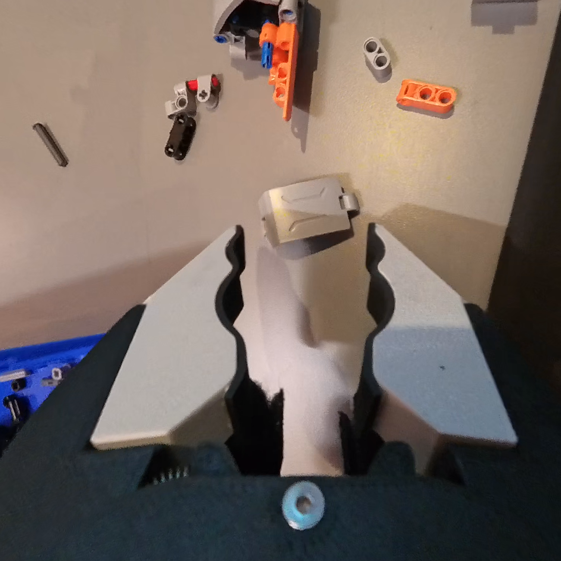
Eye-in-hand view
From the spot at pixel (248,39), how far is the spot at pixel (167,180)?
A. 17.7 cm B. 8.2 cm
B. 8.2 cm
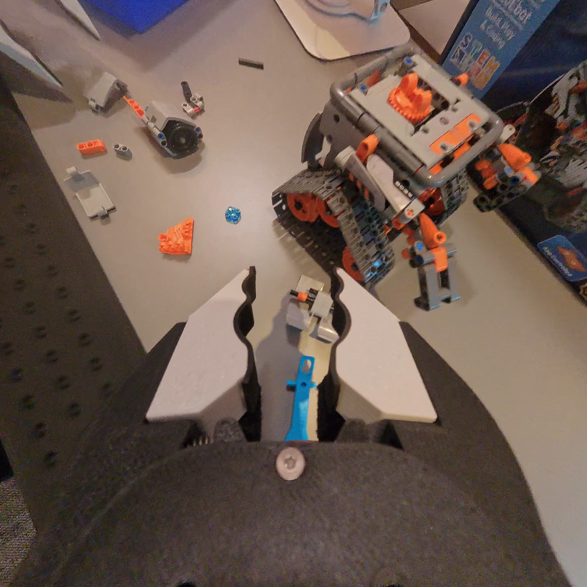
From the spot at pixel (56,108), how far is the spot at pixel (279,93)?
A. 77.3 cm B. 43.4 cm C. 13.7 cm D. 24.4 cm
D. 24.4 cm
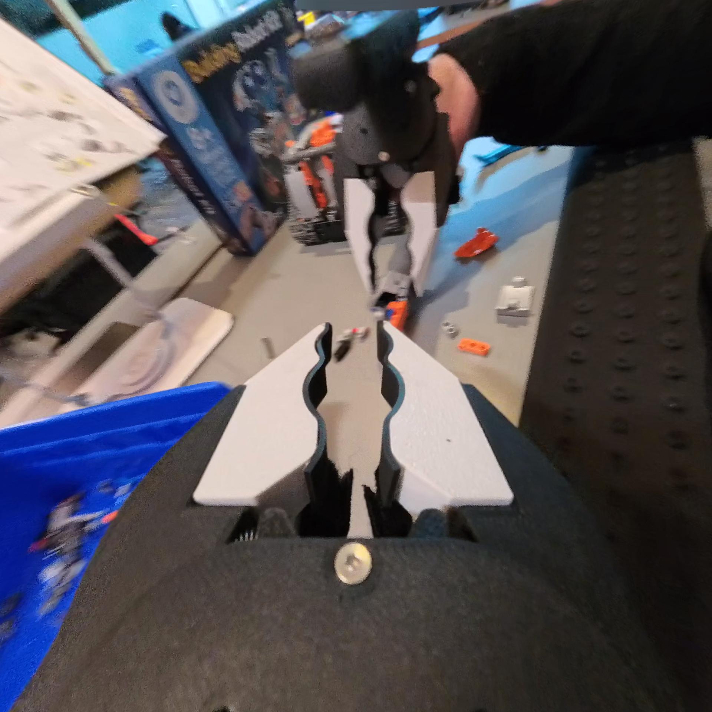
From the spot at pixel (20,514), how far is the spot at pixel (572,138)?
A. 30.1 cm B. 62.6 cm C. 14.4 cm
B. 62.6 cm
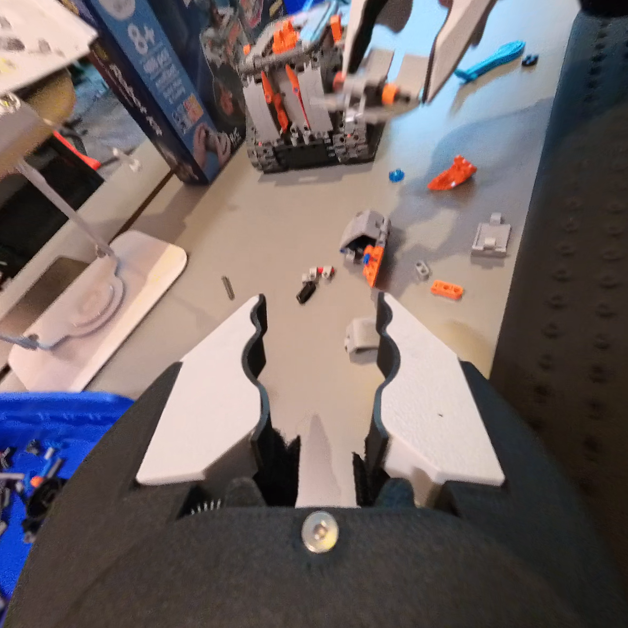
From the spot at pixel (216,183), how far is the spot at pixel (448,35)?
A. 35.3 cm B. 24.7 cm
A. 35.3 cm
